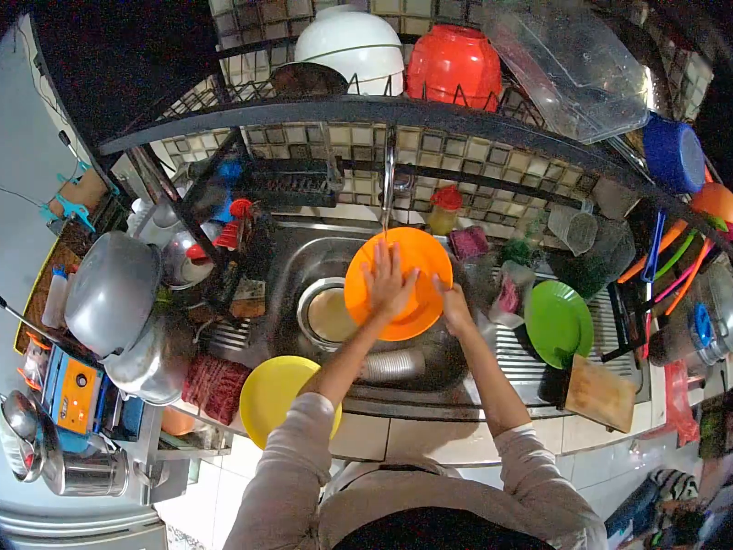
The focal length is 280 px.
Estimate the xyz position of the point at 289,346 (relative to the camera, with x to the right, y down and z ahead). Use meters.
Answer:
(-0.173, 0.162, 0.608)

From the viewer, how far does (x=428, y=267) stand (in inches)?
20.44

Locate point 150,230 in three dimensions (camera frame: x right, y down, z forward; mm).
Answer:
(-560, -122, 570)

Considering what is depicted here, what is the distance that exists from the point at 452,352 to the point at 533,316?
21.1 centimetres

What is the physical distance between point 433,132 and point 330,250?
42.9 cm

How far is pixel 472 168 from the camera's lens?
58.1 centimetres

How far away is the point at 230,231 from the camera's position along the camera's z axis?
46.0 cm

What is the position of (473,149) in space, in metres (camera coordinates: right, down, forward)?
(0.235, -0.274, 0.542)

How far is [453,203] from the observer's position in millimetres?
682

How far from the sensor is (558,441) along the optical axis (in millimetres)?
429

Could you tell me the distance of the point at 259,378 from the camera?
0.449 metres

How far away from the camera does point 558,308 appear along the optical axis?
0.565m

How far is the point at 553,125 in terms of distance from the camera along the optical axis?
17.5 cm

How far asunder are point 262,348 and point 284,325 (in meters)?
0.082

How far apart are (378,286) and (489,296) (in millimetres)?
283

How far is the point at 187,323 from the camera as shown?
0.546m
